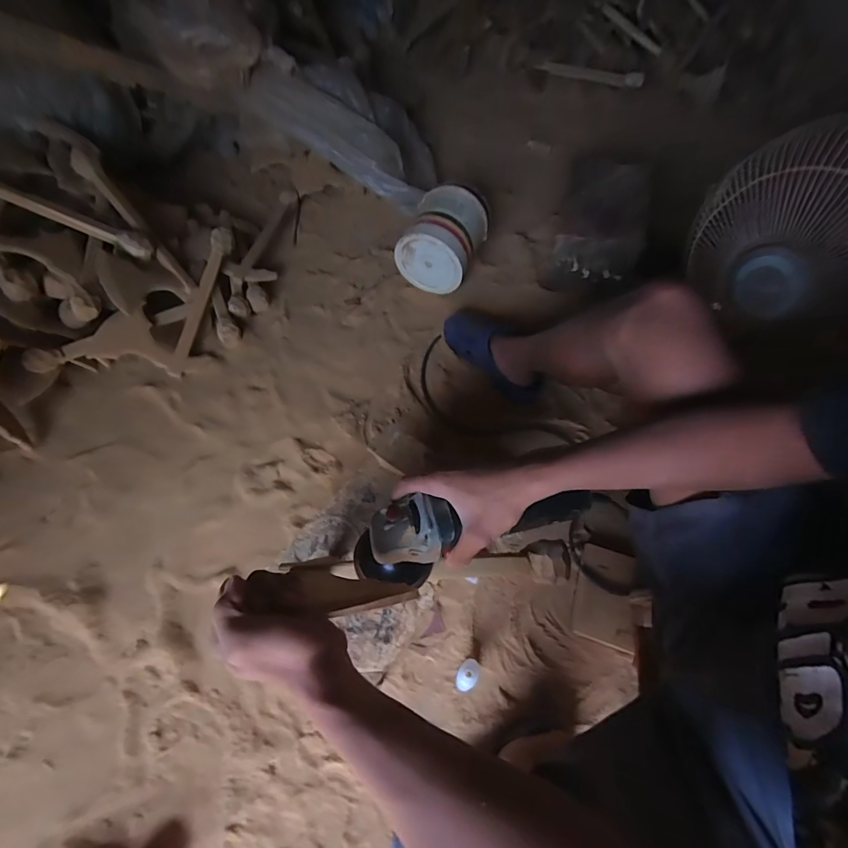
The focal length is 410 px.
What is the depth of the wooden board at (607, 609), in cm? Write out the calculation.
Edge pixels: (607, 549), (602, 645)
True span ≈ 16.2 cm
Span in pixels = sqrt((607 - 602)^2 + (645 - 549)^2) = 96 px
Depth = focal length * true span / span in pixels = 410 * 16.2 / 96 = 69.2 cm
